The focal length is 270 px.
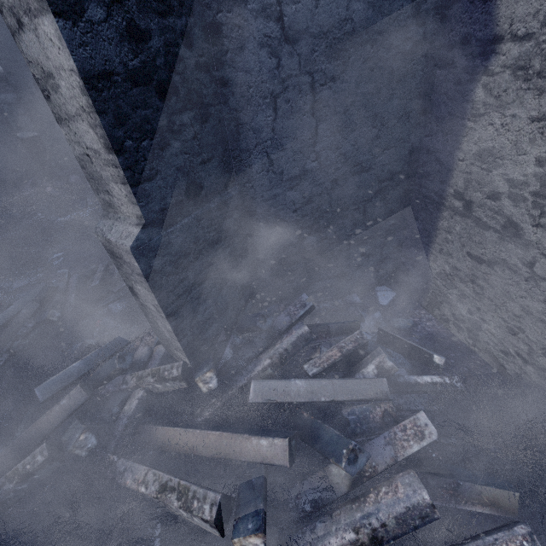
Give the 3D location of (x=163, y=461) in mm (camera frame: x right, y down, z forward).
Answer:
(-1127, 1934, 2807)

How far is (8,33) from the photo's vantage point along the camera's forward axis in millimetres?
9805

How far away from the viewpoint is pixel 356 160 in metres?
3.30

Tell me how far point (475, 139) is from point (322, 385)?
3.04m

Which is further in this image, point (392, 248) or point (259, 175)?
point (392, 248)

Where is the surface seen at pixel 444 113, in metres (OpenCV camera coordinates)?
(1.93, -1.79, 3.07)

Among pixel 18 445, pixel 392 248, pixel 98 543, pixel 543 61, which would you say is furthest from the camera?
pixel 392 248

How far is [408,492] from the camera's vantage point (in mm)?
2078

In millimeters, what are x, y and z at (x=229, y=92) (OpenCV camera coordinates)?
(-397, -1661, 2514)

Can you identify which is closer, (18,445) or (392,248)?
(18,445)

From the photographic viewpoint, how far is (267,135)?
2.82 meters

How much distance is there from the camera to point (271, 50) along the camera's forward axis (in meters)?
2.45

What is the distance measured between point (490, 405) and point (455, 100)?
3.19m

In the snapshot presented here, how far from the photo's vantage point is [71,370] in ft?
11.4

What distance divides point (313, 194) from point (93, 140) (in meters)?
2.28

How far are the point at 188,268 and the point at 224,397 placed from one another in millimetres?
1517

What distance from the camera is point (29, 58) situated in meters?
1.79

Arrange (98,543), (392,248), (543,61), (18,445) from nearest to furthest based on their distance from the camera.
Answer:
(543,61), (98,543), (18,445), (392,248)

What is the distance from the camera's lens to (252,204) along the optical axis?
318cm

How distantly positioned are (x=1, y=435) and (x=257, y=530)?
10.3 ft

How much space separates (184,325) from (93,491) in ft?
5.62

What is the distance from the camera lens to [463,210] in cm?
320

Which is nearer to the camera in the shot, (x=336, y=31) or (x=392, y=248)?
(x=336, y=31)
